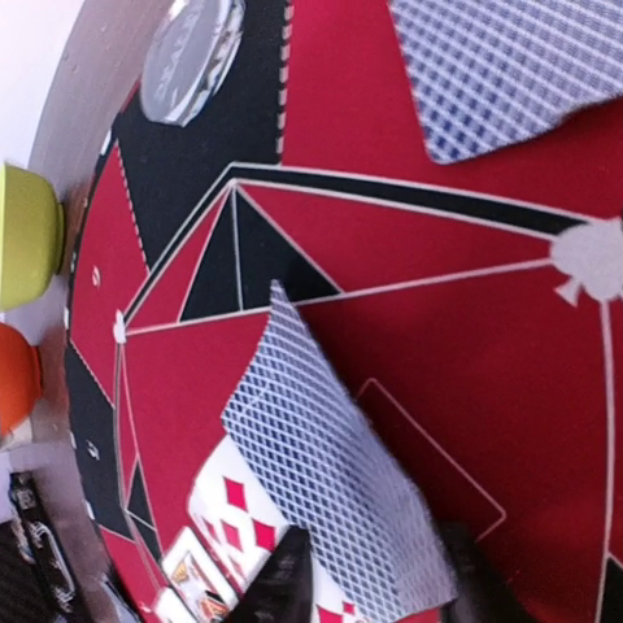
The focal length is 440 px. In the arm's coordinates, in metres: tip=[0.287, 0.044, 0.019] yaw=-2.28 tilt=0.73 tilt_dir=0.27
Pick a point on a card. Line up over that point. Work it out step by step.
Card: pixel (190, 570)
Where the gripper would land: (384, 538)
Gap right in the image ≈ -0.109 m
Gap up in the image ≈ -0.065 m
Image right, in the arm's axes = (cos(yaw), sin(yaw)) = (cos(-2.28), sin(-2.28)) = (-0.651, -0.759)
Image up, in the arm's axes = (-sin(yaw), cos(yaw)) = (0.759, -0.651)
Move = gap right × image right + gap up × image up = -0.109 × (-0.651, -0.759) + (-0.065) × (0.759, -0.651) = (0.022, 0.125) m
New position = tip + move = (0.287, 0.044) + (0.022, 0.125) = (0.309, 0.169) m
Distance to move = √(0.022² + 0.125²) = 0.127 m
Lined up already (within 0.02 m)? 0.127 ≥ 0.02, so no
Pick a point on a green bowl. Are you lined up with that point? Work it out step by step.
Green bowl: pixel (26, 221)
Where the gripper would land: (384, 538)
Gap right in the image ≈ -0.257 m
Gap up in the image ≈ 0.113 m
Image right, in the arm's axes = (cos(yaw), sin(yaw)) = (cos(-2.28), sin(-2.28)) = (-0.651, -0.759)
Image up, in the arm's axes = (-sin(yaw), cos(yaw)) = (0.759, -0.651)
Move = gap right × image right + gap up × image up = -0.257 × (-0.651, -0.759) + 0.113 × (0.759, -0.651) = (0.253, 0.122) m
New position = tip + move = (0.287, 0.044) + (0.253, 0.122) = (0.540, 0.166) m
Distance to move = √(0.253² + 0.122²) = 0.281 m
Lined up (within 0.02 m)? 0.281 ≥ 0.02, so no
